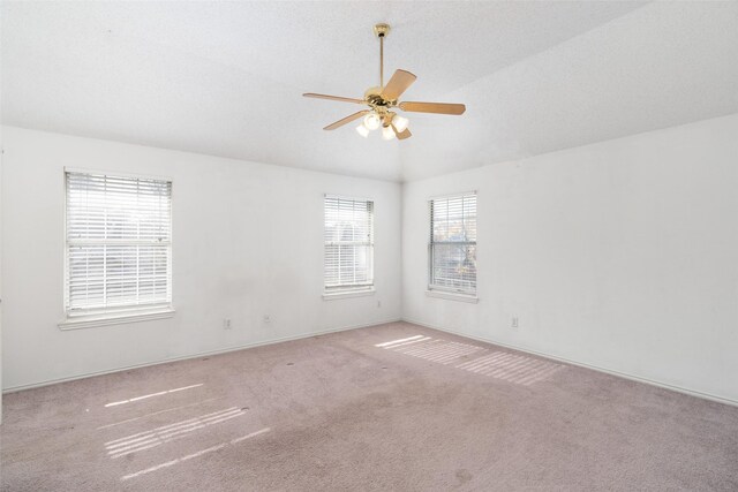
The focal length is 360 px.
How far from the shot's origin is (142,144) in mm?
3887

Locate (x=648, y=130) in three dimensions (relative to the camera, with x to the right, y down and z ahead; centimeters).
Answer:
(267, -110, 343)

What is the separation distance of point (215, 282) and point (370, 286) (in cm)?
245

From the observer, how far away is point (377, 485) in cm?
201

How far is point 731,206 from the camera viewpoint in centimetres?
300

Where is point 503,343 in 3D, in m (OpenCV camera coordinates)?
(1.75, 1.28, 4.68)

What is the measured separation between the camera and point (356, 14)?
239 centimetres

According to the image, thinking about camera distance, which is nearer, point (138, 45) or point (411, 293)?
point (138, 45)

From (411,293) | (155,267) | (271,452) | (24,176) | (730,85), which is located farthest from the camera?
(411,293)

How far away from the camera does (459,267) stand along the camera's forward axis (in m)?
5.34

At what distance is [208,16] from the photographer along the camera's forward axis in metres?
2.38

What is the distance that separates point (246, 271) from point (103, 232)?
155 centimetres

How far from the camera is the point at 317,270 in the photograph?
17.4 ft

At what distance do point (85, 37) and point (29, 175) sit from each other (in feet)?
5.32

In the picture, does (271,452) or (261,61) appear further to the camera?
(261,61)

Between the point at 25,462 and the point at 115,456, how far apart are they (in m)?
0.50

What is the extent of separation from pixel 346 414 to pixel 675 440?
90.9 inches

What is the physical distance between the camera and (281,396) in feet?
10.4

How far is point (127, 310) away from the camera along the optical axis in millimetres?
3877

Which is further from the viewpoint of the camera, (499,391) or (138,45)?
(499,391)

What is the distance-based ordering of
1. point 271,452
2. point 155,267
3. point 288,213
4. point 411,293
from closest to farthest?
point 271,452 < point 155,267 < point 288,213 < point 411,293

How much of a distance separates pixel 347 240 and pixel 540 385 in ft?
10.9

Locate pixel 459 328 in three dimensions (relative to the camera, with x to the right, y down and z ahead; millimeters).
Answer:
(1320, 1211, 5230)
